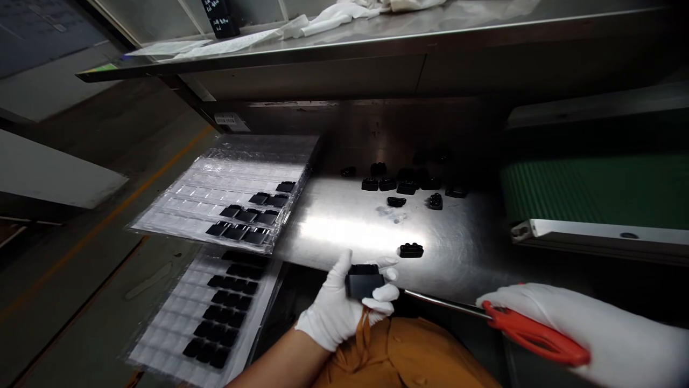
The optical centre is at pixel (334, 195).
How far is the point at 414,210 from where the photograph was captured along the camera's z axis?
498 mm

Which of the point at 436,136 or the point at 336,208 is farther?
the point at 436,136

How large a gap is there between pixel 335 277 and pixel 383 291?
0.06 meters

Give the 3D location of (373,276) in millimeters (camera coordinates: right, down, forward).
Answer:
(54, 149, 236)

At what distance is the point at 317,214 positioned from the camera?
1.745ft

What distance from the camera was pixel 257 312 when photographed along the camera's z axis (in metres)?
0.65

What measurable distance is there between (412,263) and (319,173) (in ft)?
1.61

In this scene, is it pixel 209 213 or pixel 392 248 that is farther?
pixel 209 213

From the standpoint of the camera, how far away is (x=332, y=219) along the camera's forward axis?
1.678 feet

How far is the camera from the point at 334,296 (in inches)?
8.61

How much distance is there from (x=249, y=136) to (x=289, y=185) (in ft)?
1.39

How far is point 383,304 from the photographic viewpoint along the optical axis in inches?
7.94

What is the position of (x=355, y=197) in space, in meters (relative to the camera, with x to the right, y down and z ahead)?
(0.067, 0.010, 0.546)

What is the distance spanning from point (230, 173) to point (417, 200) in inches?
24.63

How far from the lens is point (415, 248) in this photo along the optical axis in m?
0.41

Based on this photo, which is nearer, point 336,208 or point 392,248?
point 392,248

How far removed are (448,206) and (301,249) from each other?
1.460 ft

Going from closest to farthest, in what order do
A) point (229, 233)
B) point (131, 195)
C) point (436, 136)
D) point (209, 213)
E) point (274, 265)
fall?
1. point (229, 233)
2. point (209, 213)
3. point (436, 136)
4. point (274, 265)
5. point (131, 195)

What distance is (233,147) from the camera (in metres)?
0.67

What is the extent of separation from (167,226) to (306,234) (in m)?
0.40

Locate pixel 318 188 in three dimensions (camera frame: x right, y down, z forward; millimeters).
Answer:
(-55, -31, 608)

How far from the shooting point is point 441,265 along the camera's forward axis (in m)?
0.41

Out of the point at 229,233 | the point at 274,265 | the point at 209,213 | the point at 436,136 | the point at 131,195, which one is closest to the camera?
the point at 229,233
